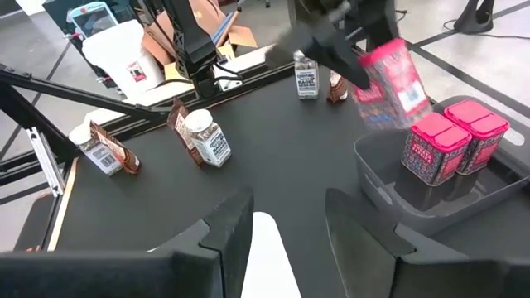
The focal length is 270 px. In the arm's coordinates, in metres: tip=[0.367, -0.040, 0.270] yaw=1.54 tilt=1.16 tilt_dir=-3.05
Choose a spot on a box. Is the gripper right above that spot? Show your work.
Box: at (486, 125)
Going straight down, the gripper lands: below the picture
Gap right in the picture ≈ 0.225 m
Gap up in the picture ≈ 0.200 m
Picture right, in the arm's axes = (cos(yaw), sin(yaw)) = (cos(1.54), sin(1.54)) = (0.031, 1.000)
Picture up, in the arm's axes = (-sin(yaw), cos(yaw)) = (-1.000, 0.031)
Move = gap right * picture right + gap up * picture up = 0.225 * (0.031, 1.000) + 0.200 * (-1.000, 0.031) = (-0.193, 0.231) m
Goal = tip + move = (0.367, -0.040) + (-0.193, 0.231) = (0.174, 0.191) m
Distance to move = sqrt((-0.193)^2 + 0.231^2) = 0.301 m
Lined up (within 0.02 m)? 0.301 >= 0.02, so no
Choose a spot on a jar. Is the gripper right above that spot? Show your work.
Jar: at (209, 139)
Going straight down, the gripper lands: below the picture
Gap right in the picture ≈ -0.165 m
Gap up in the picture ≈ 0.270 m
Picture right, in the arm's axes = (cos(yaw), sin(yaw)) = (cos(1.54), sin(1.54)) = (0.031, 1.000)
Picture up, in the arm's axes = (-sin(yaw), cos(yaw)) = (-1.000, 0.031)
Move = gap right * picture right + gap up * picture up = -0.165 * (0.031, 1.000) + 0.270 * (-1.000, 0.031) = (-0.275, -0.157) m
Goal = tip + move = (0.367, -0.040) + (-0.275, -0.157) = (0.092, -0.197) m
Distance to move = sqrt((-0.275)^2 + (-0.157)^2) = 0.317 m
Lined up (within 0.02 m)? 0.317 >= 0.02, so no
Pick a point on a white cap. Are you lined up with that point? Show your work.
White cap: at (199, 119)
Going straight down, the gripper lands: below the picture
Gap right in the picture ≈ -0.171 m
Gap up in the picture ≈ 0.287 m
Picture right, in the arm's axes = (cos(yaw), sin(yaw)) = (cos(1.54), sin(1.54)) = (0.031, 1.000)
Picture up, in the arm's axes = (-sin(yaw), cos(yaw)) = (-1.000, 0.031)
Move = gap right * picture right + gap up * picture up = -0.171 * (0.031, 1.000) + 0.287 * (-1.000, 0.031) = (-0.292, -0.162) m
Goal = tip + move = (0.367, -0.040) + (-0.292, -0.162) = (0.075, -0.202) m
Distance to move = sqrt((-0.292)^2 + (-0.162)^2) = 0.334 m
Lined up (within 0.02 m)? 0.334 >= 0.02, so no
